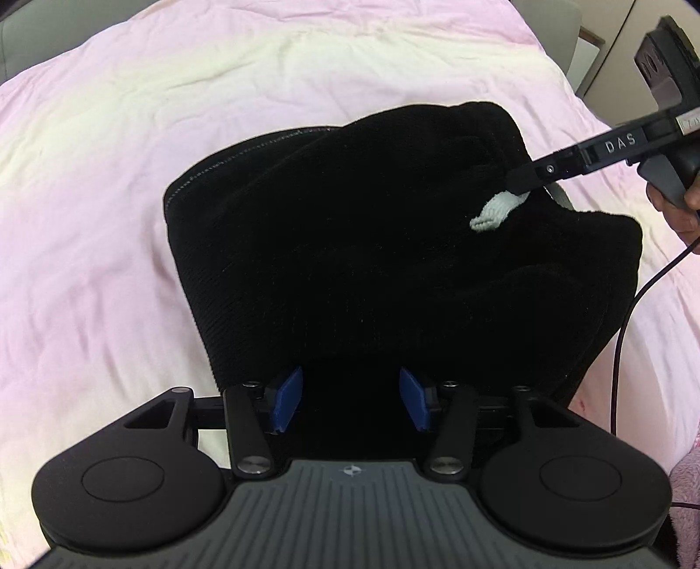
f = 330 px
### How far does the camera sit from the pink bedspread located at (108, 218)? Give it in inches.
8.3

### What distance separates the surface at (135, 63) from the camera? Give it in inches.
12.6

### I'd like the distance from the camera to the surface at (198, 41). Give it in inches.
14.2

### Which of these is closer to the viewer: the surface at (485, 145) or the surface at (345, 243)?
surface at (345, 243)

